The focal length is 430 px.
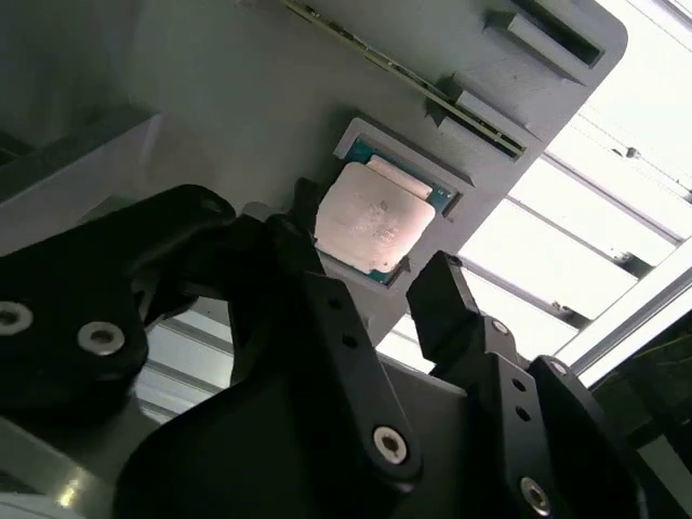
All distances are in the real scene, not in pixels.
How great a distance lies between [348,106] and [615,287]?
0.16 meters

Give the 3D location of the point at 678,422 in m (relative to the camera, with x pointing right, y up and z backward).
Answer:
(0.910, -0.450, -1.153)

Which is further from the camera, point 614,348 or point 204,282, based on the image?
point 614,348

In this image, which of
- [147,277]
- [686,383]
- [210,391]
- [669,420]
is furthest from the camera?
[686,383]

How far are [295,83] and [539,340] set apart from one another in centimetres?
18.4

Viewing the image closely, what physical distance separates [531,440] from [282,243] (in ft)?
0.22

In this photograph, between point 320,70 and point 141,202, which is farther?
point 320,70

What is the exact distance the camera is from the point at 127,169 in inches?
6.76

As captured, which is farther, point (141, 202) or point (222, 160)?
point (222, 160)

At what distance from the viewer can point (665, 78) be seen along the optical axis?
16.5 centimetres

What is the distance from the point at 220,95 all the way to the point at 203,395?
0.19 meters

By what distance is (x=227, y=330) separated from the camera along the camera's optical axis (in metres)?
0.24

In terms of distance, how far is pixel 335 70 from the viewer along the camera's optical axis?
162 mm

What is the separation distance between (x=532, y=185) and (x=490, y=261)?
42mm

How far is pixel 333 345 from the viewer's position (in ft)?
0.24

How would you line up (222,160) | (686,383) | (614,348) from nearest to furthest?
(222,160)
(614,348)
(686,383)

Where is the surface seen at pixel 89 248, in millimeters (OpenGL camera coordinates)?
(-45, 2, -75)

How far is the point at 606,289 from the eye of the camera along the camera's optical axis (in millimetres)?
216

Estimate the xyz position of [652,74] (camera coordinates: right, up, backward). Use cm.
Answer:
(12.0, 7.1, -16.5)

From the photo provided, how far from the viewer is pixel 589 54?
5.32 inches

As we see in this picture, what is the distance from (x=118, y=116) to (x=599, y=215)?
211 millimetres

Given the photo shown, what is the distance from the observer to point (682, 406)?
1354mm

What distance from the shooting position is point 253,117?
17.3 cm
